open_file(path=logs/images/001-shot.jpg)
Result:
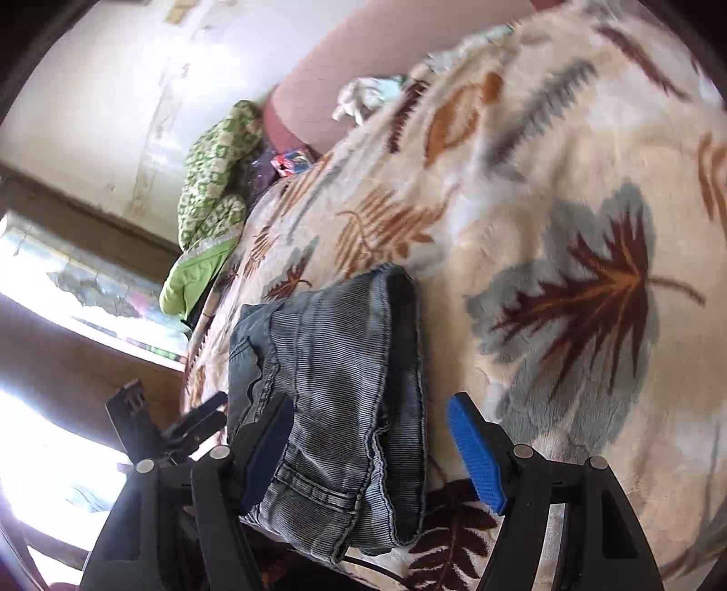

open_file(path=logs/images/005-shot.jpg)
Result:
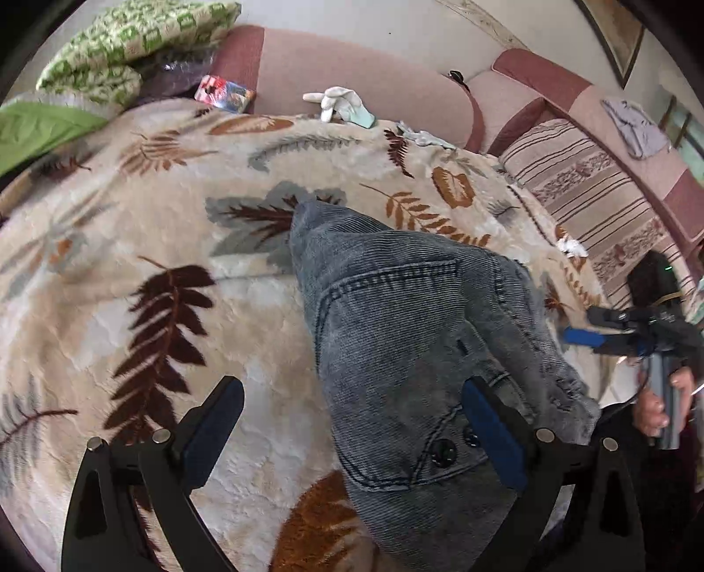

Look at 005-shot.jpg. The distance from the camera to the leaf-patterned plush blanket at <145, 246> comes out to 16.6 cm.
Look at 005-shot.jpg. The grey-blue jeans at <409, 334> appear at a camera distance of 13.7 cm.
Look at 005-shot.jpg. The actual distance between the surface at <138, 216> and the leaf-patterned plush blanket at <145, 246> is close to 4.7 cm.
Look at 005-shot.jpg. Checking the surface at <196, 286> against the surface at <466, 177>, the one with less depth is the surface at <196, 286>.
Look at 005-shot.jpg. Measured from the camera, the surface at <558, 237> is 49.0 cm away.
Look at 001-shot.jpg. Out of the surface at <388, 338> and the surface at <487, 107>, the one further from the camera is the surface at <487, 107>.
